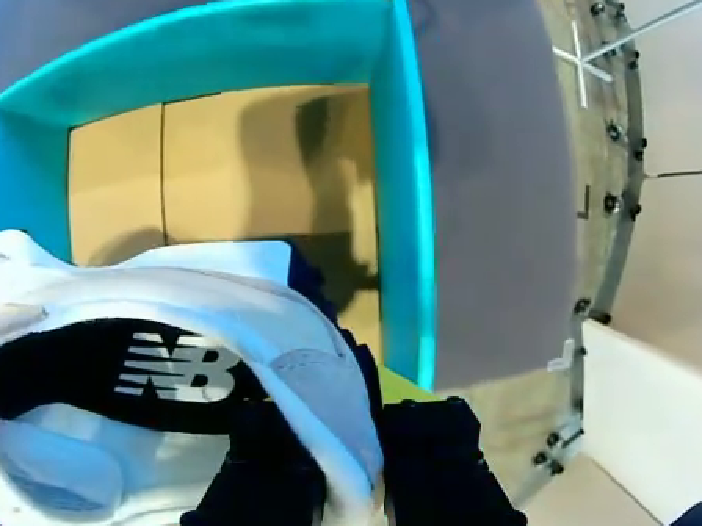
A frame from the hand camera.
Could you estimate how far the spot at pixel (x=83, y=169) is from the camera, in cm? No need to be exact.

28 centimeters

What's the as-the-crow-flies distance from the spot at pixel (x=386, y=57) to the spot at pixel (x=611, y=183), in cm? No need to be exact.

148 centimeters

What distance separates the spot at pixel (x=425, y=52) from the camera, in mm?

285 millimeters

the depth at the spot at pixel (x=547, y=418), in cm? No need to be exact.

128 centimeters

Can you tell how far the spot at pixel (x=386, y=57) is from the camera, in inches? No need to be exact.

8 inches

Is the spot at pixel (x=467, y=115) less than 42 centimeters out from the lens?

yep

